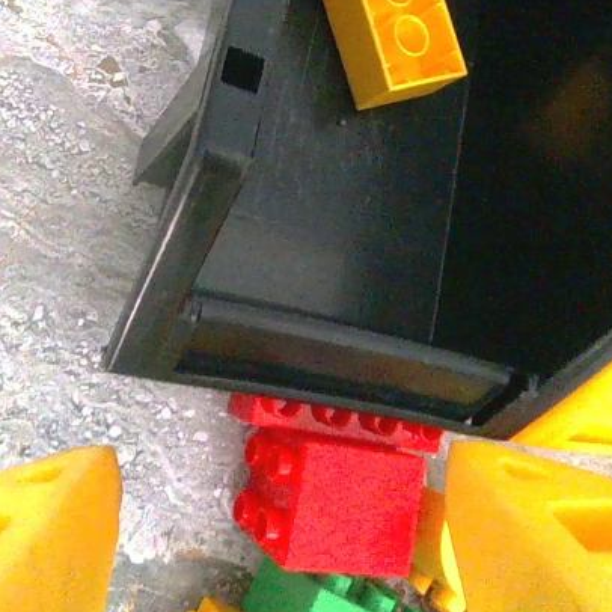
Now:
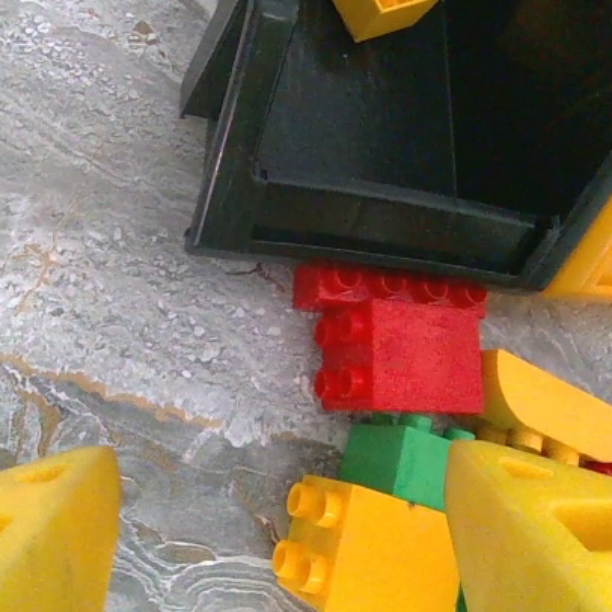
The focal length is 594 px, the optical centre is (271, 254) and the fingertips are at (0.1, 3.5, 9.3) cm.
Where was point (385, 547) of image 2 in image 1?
out of view
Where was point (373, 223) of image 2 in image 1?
[322, 362]
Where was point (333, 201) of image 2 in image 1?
[277, 340]
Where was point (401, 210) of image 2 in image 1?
[357, 355]
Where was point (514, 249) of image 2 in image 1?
[482, 399]
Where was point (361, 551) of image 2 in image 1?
out of view
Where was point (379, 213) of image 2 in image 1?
[330, 354]
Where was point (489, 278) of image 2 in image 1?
[447, 425]
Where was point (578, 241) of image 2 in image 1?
[556, 402]
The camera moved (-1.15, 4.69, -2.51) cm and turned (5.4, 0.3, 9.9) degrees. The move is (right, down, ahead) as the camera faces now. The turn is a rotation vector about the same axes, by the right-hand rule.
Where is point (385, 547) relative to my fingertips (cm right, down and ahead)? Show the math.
Same point in image 1: out of view, so can't triangulate
Depth: about 15.3 cm
Right of the camera = (x - centre x) * depth / focal length = (385 - 271) * 15.3 / 594 = 2.9 cm
Down from the camera = (y - centre y) * depth / focal length = (547 - 254) * 15.3 / 594 = 7.5 cm
Offset = (right, down, depth) - fingertips = (2.9, 7.5, 15.3) - (0.1, 3.5, 9.3) = (2.8, 4.0, 6.0) cm
Between the fingers? no
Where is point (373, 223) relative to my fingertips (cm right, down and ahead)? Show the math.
Same point in image 1: (322, 362)
Lens distortion: small
Corrected for the turn = (322, 362) rotated by (-5.4, -0.3, -9.9) degrees = (343, 410)
Shift in y = 410 - 223 = 187 px
Pixels from centre = 410 - 254 = 156 px
Depth = (focal length * move down - pixels from centre * move ahead) / shift = (594 * 4.69 - 156 * (-2.51)) / 187 = (2785.86 - (-391.56)) / 187 = 3177.42 / 187 = 17.0 cm
Right of the camera = (x - centre x) * depth / focal length = (373 - 271) * 17.0 / 594 = 2.9 cm
Down from the camera = (y - centre y) * depth / focal length = (223 - 254) * 17.0 / 594 = -0.9 cm
Offset = (right, down, depth) - fingertips = (2.9, -0.9, 17.0) - (0.1, 3.5, 9.3) = (2.8, -4.4, 7.7) cm
Between the fingers? no
